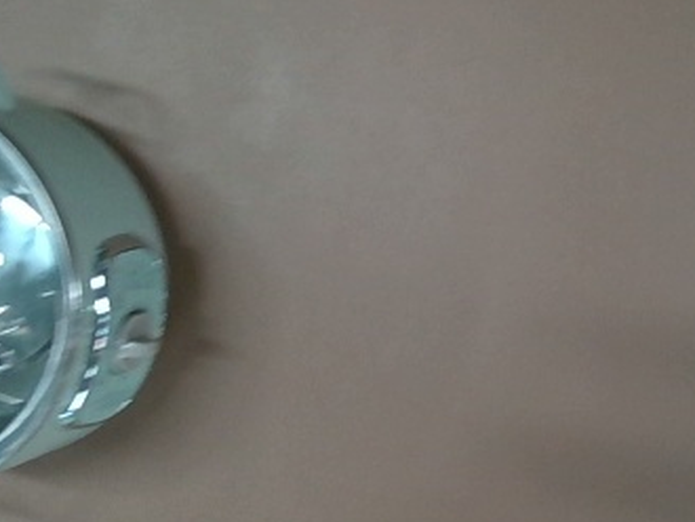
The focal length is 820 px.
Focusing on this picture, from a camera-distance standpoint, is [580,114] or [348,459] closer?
[580,114]

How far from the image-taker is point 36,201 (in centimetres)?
47.7

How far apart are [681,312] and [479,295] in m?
0.140

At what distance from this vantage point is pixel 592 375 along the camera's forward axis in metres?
0.549

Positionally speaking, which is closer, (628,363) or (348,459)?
(628,363)

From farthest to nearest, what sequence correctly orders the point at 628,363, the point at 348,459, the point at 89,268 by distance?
the point at 348,459
the point at 628,363
the point at 89,268

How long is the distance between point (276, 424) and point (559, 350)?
0.686ft

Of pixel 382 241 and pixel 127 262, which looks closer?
pixel 127 262

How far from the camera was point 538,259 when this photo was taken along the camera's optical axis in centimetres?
55.3

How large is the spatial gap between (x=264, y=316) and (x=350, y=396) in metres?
0.084

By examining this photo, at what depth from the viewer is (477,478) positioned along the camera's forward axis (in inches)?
22.34

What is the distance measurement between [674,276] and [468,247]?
14.3cm

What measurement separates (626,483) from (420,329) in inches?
7.18

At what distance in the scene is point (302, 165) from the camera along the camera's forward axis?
1.911 ft

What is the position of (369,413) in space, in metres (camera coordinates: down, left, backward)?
(0.109, -0.017, -0.581)

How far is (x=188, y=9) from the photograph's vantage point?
1.947 ft

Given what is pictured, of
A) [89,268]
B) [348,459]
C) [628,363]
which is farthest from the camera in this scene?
[348,459]

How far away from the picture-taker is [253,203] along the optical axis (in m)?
0.591

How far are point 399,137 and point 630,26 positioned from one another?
6.77 inches

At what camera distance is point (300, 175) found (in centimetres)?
58.3

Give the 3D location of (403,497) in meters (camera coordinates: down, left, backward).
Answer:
(0.171, -0.040, -0.579)

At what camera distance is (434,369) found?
570 millimetres

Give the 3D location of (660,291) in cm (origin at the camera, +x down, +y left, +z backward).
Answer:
(2.0, -21.4, -53.7)
